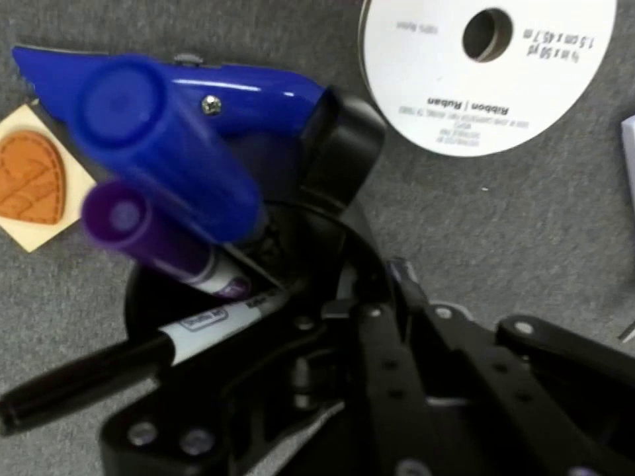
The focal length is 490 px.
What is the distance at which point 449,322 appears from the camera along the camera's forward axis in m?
0.12

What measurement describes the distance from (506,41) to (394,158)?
69 mm

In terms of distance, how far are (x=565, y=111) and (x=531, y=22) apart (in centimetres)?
4.2

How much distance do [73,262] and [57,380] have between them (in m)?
0.17

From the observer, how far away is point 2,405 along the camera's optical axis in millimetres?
98

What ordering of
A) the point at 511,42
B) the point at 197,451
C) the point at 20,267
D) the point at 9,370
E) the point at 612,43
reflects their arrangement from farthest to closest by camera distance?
1. the point at 9,370
2. the point at 20,267
3. the point at 612,43
4. the point at 511,42
5. the point at 197,451

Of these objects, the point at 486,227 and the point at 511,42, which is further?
the point at 486,227

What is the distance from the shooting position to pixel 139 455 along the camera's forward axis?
0.255ft

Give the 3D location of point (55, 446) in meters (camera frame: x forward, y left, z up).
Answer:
(0.314, 0.173, -0.138)

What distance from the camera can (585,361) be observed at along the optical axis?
0.360 ft

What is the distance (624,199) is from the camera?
0.858 feet

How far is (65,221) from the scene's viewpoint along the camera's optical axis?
0.23 metres

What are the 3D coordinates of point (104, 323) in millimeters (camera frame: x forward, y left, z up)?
(272, 121, -49)

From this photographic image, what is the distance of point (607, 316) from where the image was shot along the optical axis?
297mm

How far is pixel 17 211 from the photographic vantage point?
222 millimetres

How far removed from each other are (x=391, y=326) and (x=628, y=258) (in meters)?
0.22

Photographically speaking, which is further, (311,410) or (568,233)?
(568,233)

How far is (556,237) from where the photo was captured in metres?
0.27

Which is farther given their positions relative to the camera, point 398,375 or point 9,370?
point 9,370

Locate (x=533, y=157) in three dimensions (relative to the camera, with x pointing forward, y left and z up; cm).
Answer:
(24.6, -10.7, 4.0)

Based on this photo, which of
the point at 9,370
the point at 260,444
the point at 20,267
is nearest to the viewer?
the point at 260,444

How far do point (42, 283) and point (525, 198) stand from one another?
0.856ft

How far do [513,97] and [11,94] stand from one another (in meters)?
0.22
